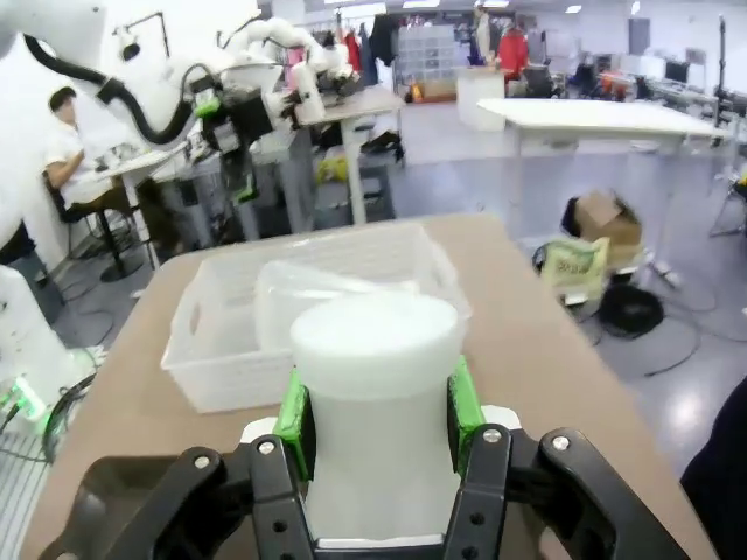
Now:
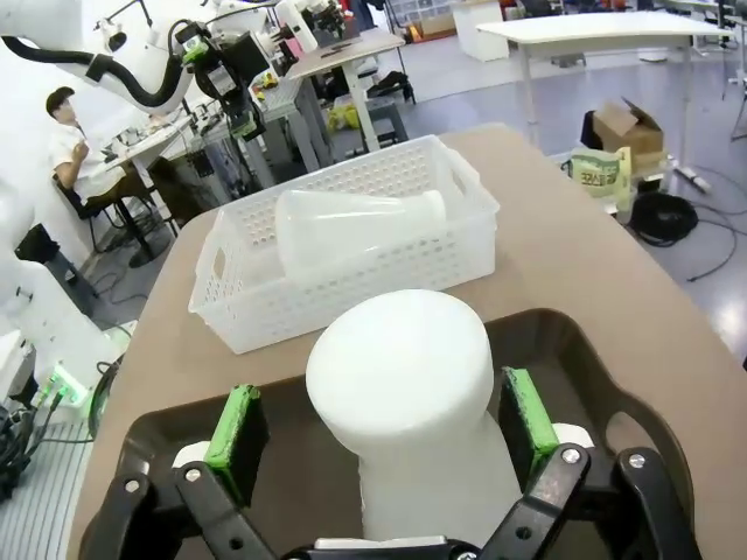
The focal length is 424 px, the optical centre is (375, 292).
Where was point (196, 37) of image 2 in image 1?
[210, 91]
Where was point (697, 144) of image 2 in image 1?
[675, 238]
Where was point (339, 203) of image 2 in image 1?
[319, 283]
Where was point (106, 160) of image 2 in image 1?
[97, 169]
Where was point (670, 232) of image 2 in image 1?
[635, 325]
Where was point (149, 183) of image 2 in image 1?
[134, 202]
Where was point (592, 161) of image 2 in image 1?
[568, 249]
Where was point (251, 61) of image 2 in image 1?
[257, 120]
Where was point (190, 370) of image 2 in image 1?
[153, 418]
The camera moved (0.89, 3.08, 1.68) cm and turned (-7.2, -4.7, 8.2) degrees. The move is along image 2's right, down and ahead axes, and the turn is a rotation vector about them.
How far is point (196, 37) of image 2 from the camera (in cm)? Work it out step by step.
In image 1: (210, 91)
Lens distortion: too large to triangulate
Estimated depth ~ 34.5 cm
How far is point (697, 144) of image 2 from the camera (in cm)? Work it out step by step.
In image 1: (675, 238)
Lens distortion: too large to triangulate
Estimated depth ~ 206.8 cm
